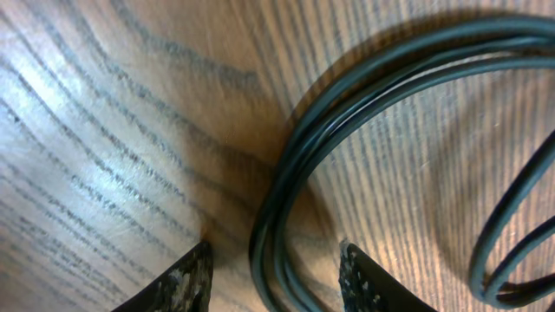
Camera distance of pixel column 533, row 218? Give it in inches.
Roughly 4.4in.
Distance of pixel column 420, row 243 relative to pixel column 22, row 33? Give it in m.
0.137m or so.
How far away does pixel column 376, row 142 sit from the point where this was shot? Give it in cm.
8.8cm, roughly.
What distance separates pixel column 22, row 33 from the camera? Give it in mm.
That's 63mm.
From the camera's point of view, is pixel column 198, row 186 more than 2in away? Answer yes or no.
Yes.
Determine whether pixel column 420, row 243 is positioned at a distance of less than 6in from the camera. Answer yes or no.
Yes.
